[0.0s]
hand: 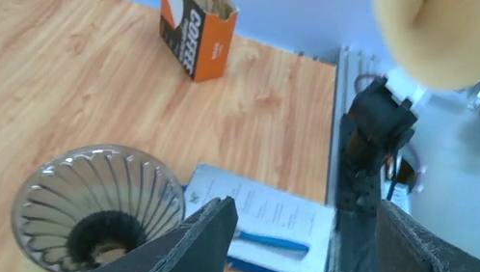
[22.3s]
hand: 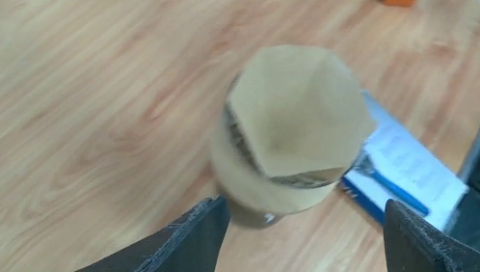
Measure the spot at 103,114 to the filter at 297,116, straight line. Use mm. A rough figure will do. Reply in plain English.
Approximately 257 mm.
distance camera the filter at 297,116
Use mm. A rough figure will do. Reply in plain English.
Its depth is about 332 mm.
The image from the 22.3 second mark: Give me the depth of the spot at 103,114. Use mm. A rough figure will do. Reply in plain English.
About 497 mm from the camera.
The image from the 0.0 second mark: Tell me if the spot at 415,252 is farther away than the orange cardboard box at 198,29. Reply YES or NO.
NO
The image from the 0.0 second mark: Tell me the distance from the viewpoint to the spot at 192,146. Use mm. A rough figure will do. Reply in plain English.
That's 613 mm.
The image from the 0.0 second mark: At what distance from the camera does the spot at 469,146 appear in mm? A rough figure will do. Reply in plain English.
Around 730 mm.
